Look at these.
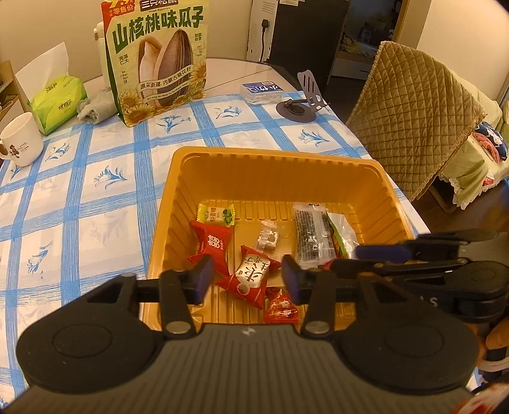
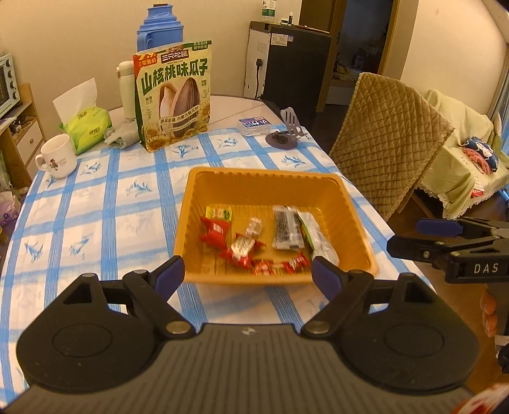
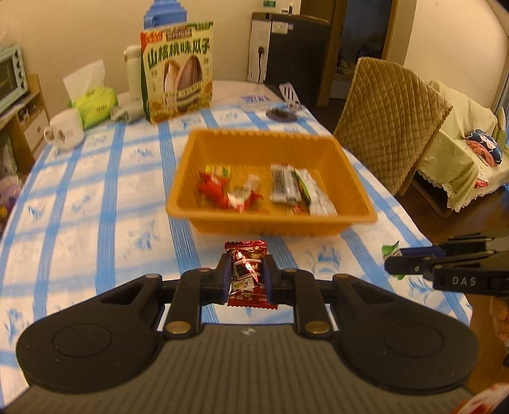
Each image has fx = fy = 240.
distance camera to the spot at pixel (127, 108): 0.544 m
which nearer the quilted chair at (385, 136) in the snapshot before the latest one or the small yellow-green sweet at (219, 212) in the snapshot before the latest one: the small yellow-green sweet
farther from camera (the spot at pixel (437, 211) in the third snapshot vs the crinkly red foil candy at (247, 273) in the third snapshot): the spot at pixel (437, 211) in the third snapshot
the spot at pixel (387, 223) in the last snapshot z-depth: 0.369 m
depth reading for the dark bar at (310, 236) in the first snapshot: 0.261 m
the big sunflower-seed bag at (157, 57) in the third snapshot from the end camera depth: 0.336 m
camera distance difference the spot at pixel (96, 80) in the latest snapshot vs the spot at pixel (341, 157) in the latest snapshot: 0.137 m
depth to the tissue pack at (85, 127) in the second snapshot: 0.503 m
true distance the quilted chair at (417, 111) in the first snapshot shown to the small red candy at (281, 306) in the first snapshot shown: 0.747 m
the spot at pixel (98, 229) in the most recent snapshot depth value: 0.316 m
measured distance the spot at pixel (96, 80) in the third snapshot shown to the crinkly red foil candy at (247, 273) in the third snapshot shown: 0.702 m
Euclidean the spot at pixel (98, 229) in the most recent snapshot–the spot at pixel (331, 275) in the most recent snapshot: 0.352 m
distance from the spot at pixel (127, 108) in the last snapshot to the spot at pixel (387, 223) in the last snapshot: 0.665 m
